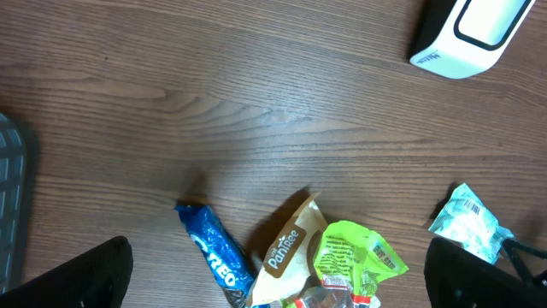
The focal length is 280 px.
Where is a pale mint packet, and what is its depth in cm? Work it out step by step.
Position in the image: (466, 223)
Endpoints: (445, 205), (501, 243)
Size in pixels = sqrt((501 - 445)^2 + (243 - 205)^2) = 68 px
Physical size ≈ 9.8 cm
Depth = focal length * physical size / size in pixels = 280 * 9.8 / 68 = 40.4 cm
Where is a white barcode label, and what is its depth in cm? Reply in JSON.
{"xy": [470, 204], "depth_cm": 40.9}
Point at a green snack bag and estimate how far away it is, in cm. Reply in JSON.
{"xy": [355, 259], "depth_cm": 31.0}
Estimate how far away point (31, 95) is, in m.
0.313
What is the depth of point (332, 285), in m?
0.303
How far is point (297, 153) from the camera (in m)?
0.373
